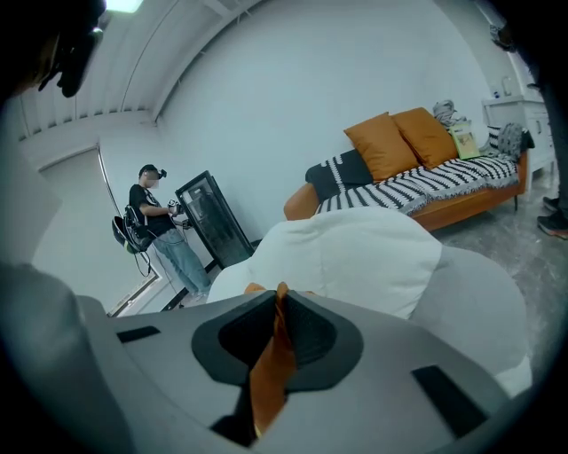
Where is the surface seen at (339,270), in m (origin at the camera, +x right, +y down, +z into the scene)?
(0.109, 0.092, 0.251)

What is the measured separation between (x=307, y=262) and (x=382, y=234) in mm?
166

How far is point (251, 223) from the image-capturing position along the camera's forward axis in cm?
176.3

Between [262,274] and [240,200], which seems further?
[240,200]

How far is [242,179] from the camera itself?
1.498 metres

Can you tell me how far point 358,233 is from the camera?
0.239 m

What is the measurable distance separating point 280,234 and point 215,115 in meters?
1.772

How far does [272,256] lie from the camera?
1.093 ft

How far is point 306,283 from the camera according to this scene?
0.943 feet

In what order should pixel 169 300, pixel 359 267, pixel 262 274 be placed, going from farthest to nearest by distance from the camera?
pixel 169 300 → pixel 262 274 → pixel 359 267

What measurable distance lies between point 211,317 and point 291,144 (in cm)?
137.4

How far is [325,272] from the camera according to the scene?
0.277 meters

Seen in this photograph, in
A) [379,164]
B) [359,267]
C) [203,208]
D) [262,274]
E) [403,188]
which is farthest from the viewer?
[203,208]

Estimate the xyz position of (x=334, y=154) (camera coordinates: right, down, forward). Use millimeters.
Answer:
(437, -622, 1080)

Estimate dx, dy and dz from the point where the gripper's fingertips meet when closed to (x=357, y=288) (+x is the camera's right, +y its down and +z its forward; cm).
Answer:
(14.1, 6.6, 11.1)

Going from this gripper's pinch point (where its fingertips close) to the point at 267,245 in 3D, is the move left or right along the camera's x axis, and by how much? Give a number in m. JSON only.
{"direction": "left", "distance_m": 0.040}

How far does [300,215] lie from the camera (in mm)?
753

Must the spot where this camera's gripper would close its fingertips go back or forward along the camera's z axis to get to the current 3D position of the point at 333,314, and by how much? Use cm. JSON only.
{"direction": "back", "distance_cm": 4.3}

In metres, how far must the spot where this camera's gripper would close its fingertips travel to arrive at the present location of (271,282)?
0.240

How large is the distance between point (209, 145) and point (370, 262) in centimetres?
193.7

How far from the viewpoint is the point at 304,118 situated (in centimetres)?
101.5

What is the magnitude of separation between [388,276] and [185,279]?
1.834m

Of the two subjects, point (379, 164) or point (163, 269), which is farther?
point (163, 269)

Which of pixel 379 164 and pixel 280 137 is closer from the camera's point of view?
pixel 379 164

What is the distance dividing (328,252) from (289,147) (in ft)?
3.963

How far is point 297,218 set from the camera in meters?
0.744

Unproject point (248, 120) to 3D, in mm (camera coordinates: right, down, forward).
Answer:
(-374, -1080, 1158)
